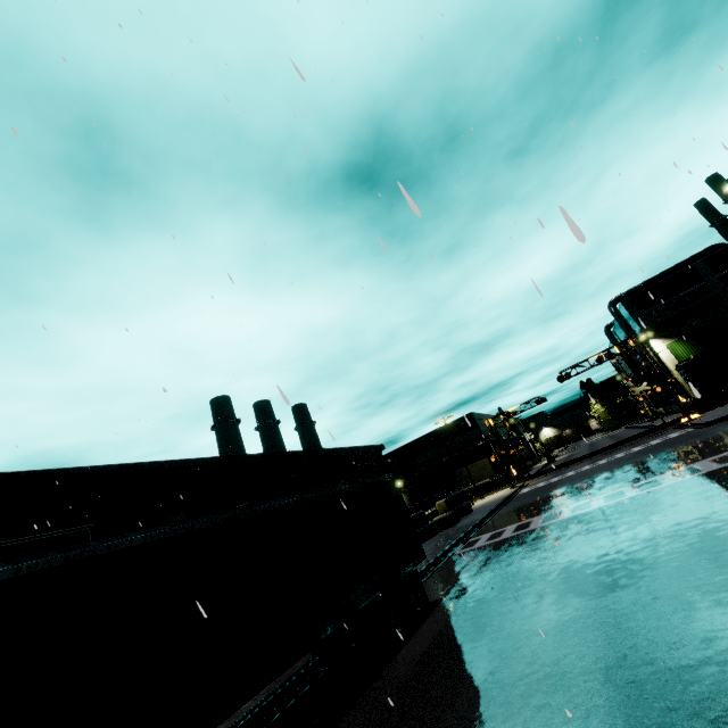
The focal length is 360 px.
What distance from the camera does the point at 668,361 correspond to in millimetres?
42812

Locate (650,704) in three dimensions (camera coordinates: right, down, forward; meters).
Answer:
(3.25, 3.88, 4.14)

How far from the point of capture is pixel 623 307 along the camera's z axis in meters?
46.0

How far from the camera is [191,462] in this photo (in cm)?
2502

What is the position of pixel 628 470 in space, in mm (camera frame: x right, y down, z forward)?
(15485, 6227, 21312)

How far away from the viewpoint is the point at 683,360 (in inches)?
1665

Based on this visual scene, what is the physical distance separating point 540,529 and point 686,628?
1100 centimetres

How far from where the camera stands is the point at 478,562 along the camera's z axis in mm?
14102

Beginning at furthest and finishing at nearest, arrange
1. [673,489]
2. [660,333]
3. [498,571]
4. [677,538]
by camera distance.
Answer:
[660,333] → [673,489] → [498,571] → [677,538]

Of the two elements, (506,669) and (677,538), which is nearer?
(506,669)

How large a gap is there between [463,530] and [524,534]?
737 cm

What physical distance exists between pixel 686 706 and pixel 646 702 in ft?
1.33

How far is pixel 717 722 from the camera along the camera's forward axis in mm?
3594

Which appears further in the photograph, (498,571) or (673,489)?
(673,489)

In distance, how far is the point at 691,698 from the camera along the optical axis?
3.99 metres

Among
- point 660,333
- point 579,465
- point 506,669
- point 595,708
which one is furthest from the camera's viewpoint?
point 660,333

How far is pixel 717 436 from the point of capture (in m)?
20.4

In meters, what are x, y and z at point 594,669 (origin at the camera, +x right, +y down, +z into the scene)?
(3.25, 4.31, 5.13)

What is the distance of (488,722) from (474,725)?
202 mm

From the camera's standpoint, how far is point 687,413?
32406mm

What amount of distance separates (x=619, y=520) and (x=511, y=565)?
12.6 feet

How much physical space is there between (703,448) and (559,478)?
15.8 metres

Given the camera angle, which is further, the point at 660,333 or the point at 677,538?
the point at 660,333
